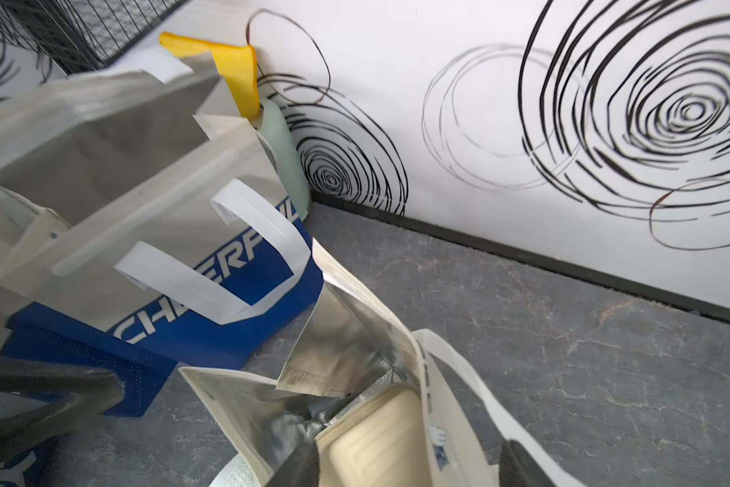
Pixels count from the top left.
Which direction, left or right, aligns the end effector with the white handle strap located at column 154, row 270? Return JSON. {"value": "left"}
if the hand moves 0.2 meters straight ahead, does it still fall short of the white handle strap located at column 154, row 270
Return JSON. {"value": false}
